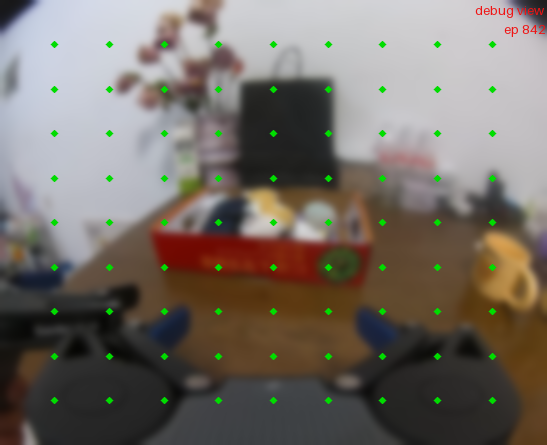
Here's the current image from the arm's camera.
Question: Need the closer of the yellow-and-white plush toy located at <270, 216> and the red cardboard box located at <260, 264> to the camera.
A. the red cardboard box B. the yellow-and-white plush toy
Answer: A. the red cardboard box

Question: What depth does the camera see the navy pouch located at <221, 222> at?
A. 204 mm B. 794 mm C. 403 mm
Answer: C. 403 mm

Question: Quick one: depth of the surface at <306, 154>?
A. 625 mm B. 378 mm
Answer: A. 625 mm

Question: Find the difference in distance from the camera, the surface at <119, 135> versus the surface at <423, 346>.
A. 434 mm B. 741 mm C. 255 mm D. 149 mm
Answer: B. 741 mm

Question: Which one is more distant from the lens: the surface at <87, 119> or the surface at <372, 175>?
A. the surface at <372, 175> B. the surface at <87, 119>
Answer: B. the surface at <87, 119>

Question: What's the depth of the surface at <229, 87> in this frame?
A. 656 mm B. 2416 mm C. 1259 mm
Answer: A. 656 mm

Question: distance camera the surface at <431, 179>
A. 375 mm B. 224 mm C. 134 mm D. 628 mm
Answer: D. 628 mm

